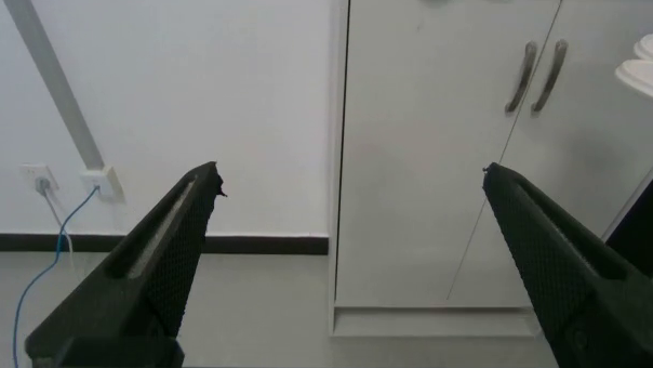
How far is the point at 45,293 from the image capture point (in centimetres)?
84.9

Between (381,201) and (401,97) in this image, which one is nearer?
(401,97)

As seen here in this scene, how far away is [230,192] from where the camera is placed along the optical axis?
32.56 inches

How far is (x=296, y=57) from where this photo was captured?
65.1 cm

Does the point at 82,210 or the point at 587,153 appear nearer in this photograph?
the point at 587,153

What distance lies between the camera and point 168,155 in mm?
767

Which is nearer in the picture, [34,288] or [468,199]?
[468,199]

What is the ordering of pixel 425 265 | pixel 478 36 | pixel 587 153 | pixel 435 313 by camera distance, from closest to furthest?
pixel 478 36 → pixel 587 153 → pixel 425 265 → pixel 435 313

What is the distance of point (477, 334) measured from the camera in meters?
0.82

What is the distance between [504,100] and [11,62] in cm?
83.5

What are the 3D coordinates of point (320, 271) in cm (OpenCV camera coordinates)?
(-1.7, 22.5, 91.5)

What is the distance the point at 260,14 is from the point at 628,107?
56.2 centimetres

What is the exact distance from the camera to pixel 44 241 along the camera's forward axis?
0.91m

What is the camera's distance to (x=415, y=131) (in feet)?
1.50

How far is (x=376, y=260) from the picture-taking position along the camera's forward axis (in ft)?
2.04

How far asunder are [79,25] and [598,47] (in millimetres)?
780

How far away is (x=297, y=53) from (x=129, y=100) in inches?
13.66

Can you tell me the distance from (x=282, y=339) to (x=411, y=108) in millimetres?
601

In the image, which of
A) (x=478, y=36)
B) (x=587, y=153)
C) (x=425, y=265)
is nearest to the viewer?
(x=478, y=36)

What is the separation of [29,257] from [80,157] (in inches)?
15.21

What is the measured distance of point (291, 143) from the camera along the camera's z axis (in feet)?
2.48

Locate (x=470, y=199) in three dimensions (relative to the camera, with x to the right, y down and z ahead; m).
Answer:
(0.218, 0.024, 0.537)

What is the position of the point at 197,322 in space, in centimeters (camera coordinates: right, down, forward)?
(-30.0, 31.9, 81.1)
